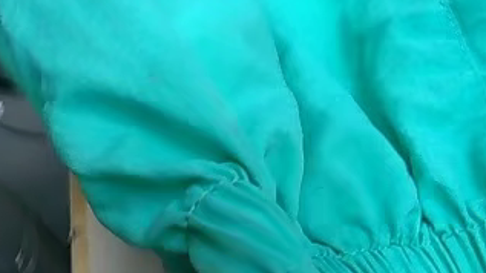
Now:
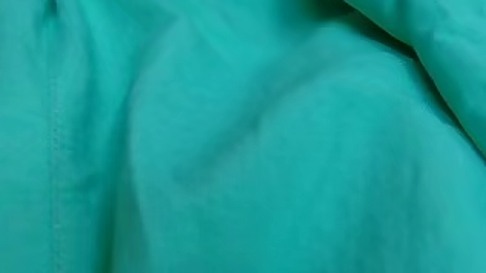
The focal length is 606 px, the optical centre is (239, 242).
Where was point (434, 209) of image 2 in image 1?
hidden
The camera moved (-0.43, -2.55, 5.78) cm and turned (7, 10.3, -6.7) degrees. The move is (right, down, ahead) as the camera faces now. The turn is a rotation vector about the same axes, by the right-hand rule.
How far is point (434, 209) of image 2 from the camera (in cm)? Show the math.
In image 1: hidden, so can't triangulate
Depth ≈ 11.0 cm
